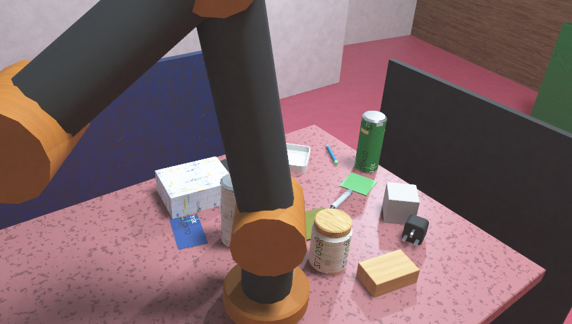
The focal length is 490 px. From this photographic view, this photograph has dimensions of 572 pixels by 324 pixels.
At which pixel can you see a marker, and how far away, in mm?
(341, 199), 998 mm

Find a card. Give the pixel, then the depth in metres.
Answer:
[188, 231], 0.908 metres

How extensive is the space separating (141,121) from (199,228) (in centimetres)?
49.7

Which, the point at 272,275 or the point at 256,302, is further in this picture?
the point at 256,302

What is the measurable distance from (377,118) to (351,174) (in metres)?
0.139

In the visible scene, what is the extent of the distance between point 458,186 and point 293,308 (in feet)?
2.468

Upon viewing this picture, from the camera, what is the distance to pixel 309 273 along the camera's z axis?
83.8 centimetres

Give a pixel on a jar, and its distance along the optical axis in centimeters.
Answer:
[330,241], 79.3 centimeters

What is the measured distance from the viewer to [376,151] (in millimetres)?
1072

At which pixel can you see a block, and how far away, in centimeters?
[387,273], 80.4 centimeters

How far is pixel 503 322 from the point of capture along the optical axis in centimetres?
132.7

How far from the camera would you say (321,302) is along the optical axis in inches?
30.92

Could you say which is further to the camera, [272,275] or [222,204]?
[222,204]

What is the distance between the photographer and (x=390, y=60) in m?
1.368

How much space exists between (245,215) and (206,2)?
0.280 m

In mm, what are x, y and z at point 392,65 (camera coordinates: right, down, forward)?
(297, -269, 1367)

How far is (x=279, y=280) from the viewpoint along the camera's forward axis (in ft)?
2.337

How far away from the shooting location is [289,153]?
1.153 meters

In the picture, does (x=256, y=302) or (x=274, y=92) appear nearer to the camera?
(x=274, y=92)

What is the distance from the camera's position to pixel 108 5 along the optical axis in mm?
463

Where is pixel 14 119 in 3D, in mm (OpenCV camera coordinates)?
(-233, -37, 422)
